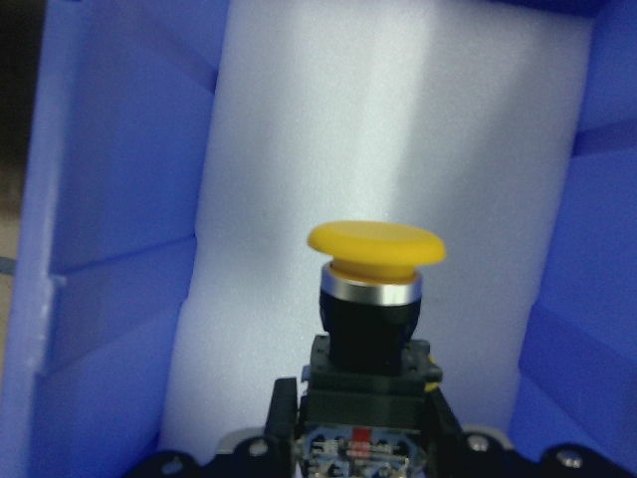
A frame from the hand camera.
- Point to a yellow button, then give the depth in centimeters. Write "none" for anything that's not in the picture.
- <373, 300>, 13.4 cm
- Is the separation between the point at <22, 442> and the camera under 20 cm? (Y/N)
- Y.
